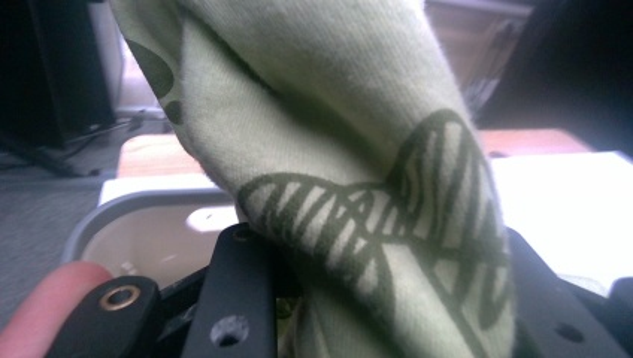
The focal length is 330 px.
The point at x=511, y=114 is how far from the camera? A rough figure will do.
approximately 1342 mm
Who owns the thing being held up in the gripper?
The photo can't tell me that.
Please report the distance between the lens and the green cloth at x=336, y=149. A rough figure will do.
approximately 67 mm
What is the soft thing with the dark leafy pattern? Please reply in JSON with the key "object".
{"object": "cloth"}
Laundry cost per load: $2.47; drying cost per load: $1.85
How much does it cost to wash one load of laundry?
$2.47 per load
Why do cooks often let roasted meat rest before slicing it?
Resting helps the meat hold on to its juices when it's cut.
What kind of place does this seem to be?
It looks like an indoor room with a grey floor and a table or desk in the middle.
